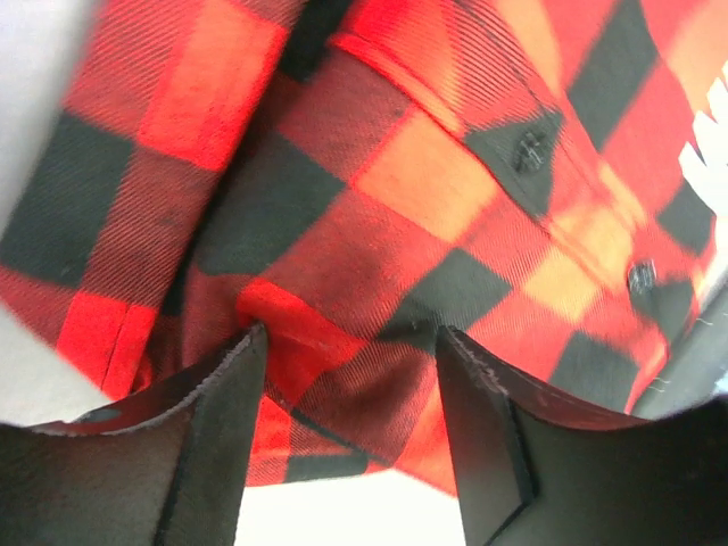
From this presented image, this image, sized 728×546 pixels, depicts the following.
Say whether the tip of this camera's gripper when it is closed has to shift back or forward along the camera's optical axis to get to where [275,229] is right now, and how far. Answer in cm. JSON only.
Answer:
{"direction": "back", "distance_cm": 2.7}

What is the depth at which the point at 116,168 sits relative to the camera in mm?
108

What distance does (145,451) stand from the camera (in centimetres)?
6.4

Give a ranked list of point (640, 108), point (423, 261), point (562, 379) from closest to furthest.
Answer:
1. point (423, 261)
2. point (640, 108)
3. point (562, 379)

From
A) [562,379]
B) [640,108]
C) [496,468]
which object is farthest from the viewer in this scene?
[562,379]

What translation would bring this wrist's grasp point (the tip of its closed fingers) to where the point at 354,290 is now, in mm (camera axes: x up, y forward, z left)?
(14, -16, 0)

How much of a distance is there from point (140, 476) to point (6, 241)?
80 millimetres

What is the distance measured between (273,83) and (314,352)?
78mm

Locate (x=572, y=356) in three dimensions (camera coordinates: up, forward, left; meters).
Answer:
(-0.033, 0.182, -0.085)

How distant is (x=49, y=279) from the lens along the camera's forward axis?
0.11 metres

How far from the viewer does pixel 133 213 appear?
11.3 centimetres

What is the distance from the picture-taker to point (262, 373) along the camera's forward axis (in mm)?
141

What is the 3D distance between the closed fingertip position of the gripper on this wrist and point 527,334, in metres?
0.07

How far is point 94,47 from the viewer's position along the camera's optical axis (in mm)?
98

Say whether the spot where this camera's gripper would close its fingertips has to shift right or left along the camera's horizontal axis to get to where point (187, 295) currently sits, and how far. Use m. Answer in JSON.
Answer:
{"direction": "left", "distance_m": 0.046}

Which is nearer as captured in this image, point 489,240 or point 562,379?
point 489,240

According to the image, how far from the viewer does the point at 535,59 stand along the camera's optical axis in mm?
128

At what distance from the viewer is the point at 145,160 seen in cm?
10.9

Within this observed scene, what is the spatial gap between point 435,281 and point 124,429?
0.325 ft

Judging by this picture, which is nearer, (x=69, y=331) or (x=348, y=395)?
(x=69, y=331)

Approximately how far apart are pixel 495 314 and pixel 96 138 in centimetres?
13.1

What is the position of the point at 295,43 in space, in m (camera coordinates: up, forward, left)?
(0.059, 0.113, 0.018)

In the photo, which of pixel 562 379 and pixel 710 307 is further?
pixel 710 307

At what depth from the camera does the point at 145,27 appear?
0.10 meters

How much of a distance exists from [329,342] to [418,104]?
0.07m

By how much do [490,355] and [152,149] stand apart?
99 millimetres

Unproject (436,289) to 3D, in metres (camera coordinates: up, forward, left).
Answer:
(-0.004, 0.143, -0.023)
